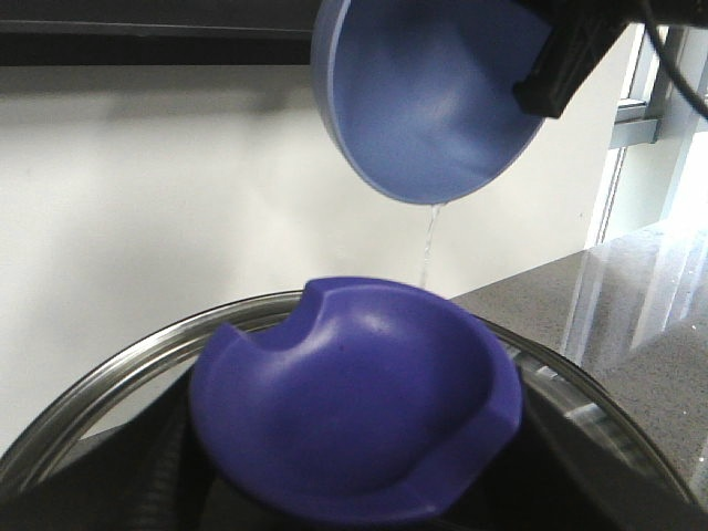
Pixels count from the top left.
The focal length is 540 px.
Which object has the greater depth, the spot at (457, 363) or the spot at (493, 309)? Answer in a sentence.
My answer is the spot at (493, 309).
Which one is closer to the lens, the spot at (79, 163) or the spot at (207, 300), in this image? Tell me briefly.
Looks like the spot at (79, 163).
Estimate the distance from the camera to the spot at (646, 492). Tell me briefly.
7.3 centimeters, roughly.
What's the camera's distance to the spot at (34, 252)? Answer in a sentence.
The spot at (34, 252) sits about 39.2 centimeters away.
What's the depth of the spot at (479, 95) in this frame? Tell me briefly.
Maybe 34.6 centimeters.
